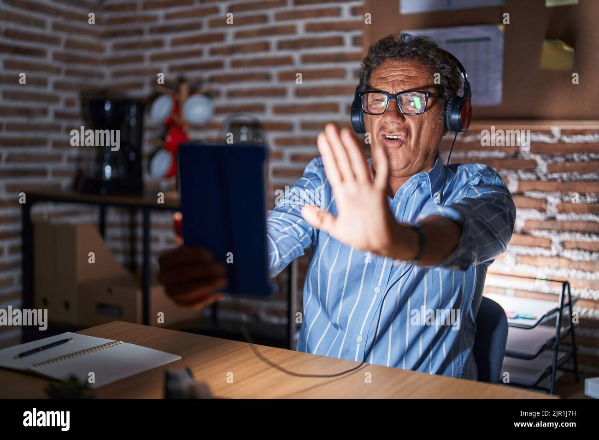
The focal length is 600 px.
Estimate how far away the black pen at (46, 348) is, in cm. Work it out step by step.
Edge pixels: (14, 357), (72, 338)
Actual span across the view ≈ 11.3 cm
Apparent span = √((72 - 14)² + (357 - 338)²) = 61 px
Distance from the camera = focal length · actual span / apparent span = 600 · 11.3 / 61 = 111.1 cm
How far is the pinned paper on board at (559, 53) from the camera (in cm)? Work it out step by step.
Edge pixels: (540, 54), (574, 54)
Actual span across the view ≈ 13.1 cm
Apparent span = 574 - 540 = 34 px
Distance from the camera = focal length · actual span / apparent span = 600 · 13.1 / 34 = 231.2 cm
